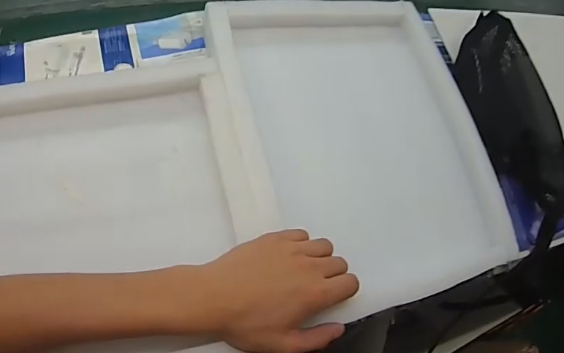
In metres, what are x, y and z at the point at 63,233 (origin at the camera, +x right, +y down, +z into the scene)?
(-0.187, 0.052, 0.353)

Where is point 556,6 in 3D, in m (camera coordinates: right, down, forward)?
(0.630, -0.355, 0.808)

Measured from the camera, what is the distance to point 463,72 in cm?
55.5

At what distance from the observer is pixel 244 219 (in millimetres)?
392

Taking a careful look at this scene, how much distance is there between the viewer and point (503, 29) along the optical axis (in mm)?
597

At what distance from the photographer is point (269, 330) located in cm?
32.5

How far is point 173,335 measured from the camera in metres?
0.303

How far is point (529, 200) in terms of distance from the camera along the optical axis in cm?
54.1

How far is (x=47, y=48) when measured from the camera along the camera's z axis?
17.25 inches

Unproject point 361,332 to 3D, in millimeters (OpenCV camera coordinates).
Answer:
(125, 232, 637)

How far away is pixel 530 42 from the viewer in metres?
0.585

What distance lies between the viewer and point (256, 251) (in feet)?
1.132
